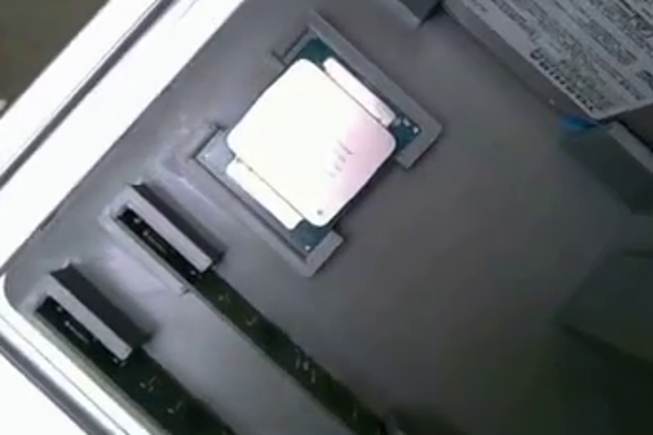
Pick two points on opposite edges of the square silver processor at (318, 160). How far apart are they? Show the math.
True size ≈ 4.3 cm
Opposite edges: (257, 99), (354, 196)
Apparent size = √((354 − 257)² + (196 − 99)²) = 137 px
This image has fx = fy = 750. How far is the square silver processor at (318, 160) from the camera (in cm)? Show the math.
Depth = focal length × true size / apparent size = 750 × 4.3 / 137 = 23.5 cm
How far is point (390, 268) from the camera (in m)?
0.247
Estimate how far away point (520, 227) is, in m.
0.246
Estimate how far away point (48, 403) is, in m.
0.256
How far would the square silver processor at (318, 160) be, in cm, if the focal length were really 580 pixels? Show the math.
Depth = focal length × true size / apparent size = 580 × 4.3 / 137 = 18.2 cm
